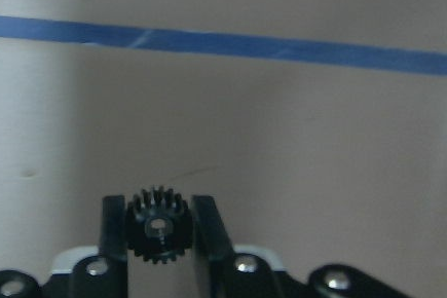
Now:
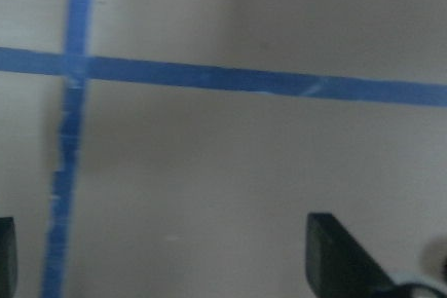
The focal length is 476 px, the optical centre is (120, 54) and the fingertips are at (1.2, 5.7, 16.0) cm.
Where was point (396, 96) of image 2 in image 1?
[223, 48]
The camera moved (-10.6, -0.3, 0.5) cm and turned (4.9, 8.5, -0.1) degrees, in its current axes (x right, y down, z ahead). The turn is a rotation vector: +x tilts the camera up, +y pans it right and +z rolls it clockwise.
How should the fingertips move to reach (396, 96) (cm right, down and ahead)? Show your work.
Match in image 1: (223, 48)
Lens distortion: small
With the camera's turn undone = (223, 48) rotated by (-4.9, -8.5, 0.1) degrees = (151, 89)
Disparity in x = 151 - 396 = -245 px
Pixels from centre = 151 - 120 = 31 px
Depth = (focal length × move right - pixels from centre × move ahead) / disparity = (476 × (-10.6) - 31 × 0.5) / (-245) = (-5045.6 - 15.5) / (-245) = -5061.1 / (-245) = 20.7 cm
Right of the camera = (x - centre x) × depth / focal length = (396 - 120) × 20.7 / 476 = 12.0 cm
Down from the camera = (y - centre y) × depth / focal length = (96 - 54) × 20.7 / 476 = 1.8 cm
From the fingertips = (right, down, depth) - fingertips = (12.0, 1.8, 20.7) - (1.2, 5.7, 16.0) = (10.8, -3.9, 4.7) cm
If I closed now, would that point be between the fingertips? no
